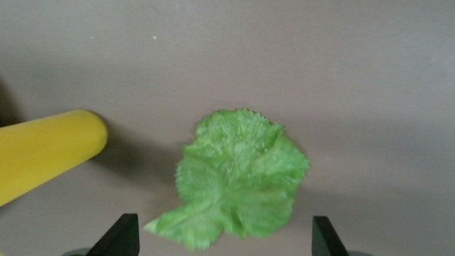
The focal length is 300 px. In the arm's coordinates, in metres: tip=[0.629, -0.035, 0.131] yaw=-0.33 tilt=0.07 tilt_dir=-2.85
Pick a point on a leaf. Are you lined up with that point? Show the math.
Leaf: at (241, 172)
Where the gripper would land: (241, 159)
Gap right in the image ≈ 0.000 m
Gap up in the image ≈ -0.013 m
Image right, in the arm's axes = (cos(yaw), sin(yaw)) = (cos(-0.33), sin(-0.33)) = (0.946, -0.324)
Image up, in the arm's axes = (-sin(yaw), cos(yaw)) = (0.324, 0.946)
Move = gap right × image right + gap up × image up = 0.000 × (0.946, -0.324) + (-0.013) × (0.324, 0.946) = (-0.004, -0.012) m
New position = tip + move = (0.629, -0.035) + (-0.004, -0.012) = (0.625, -0.047) m
Length of the move = √((-0.004)² + (-0.012)²) = 0.013 m
Lined up (within 0.02 m)? 0.013 < 0.02, so yes
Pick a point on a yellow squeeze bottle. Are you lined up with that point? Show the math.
Yellow squeeze bottle: at (40, 149)
Where the gripper would land: (241, 159)
Gap right in the image ≈ -0.133 m
Gap up in the image ≈ 0.031 m
Image right, in the arm's axes = (cos(yaw), sin(yaw)) = (cos(-0.33), sin(-0.33)) = (0.946, -0.324)
Image up, in the arm's axes = (-sin(yaw), cos(yaw)) = (0.324, 0.946)
Move = gap right × image right + gap up × image up = -0.133 × (0.946, -0.324) + 0.031 × (0.324, 0.946) = (-0.116, 0.072) m
New position = tip + move = (0.629, -0.035) + (-0.116, 0.072) = (0.513, 0.037) m
Length of the move = √((-0.116)² + 0.072²) = 0.137 m
Lined up (within 0.02 m)? 0.137 ≥ 0.02, so no
